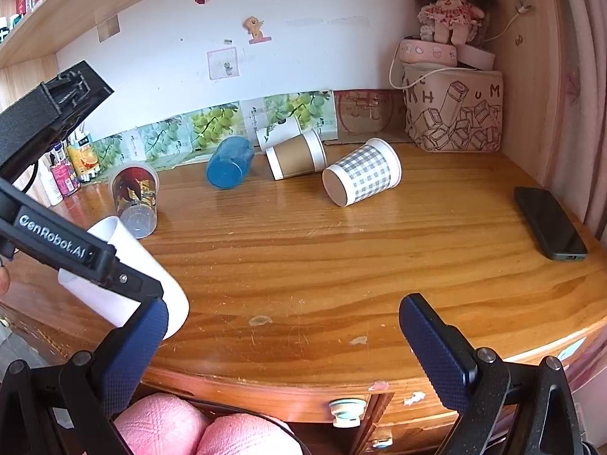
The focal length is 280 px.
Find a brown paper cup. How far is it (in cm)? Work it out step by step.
Position in the image: (299, 155)
Opposite edges: (270, 166), (323, 148)
Apparent span = √((323 - 270)² + (166 - 148)²) = 56 px
True span ≈ 8.4 cm
Depth = focal length · true span / apparent span = 280 · 8.4 / 56 = 42.0 cm
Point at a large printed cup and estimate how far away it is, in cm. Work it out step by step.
Position in the image: (371, 169)
Opposite edges: (349, 154), (375, 194)
Apparent span = √((375 - 349)² + (194 - 154)²) = 48 px
True span ≈ 5.8 cm
Depth = focal length · true span / apparent span = 280 · 5.8 / 48 = 33.8 cm
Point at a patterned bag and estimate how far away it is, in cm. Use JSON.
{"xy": [454, 109], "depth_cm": 40.7}
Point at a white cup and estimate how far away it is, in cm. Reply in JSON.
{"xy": [114, 307], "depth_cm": 13.7}
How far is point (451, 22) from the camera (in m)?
0.336
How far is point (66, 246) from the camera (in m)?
0.088
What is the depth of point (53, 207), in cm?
56.9
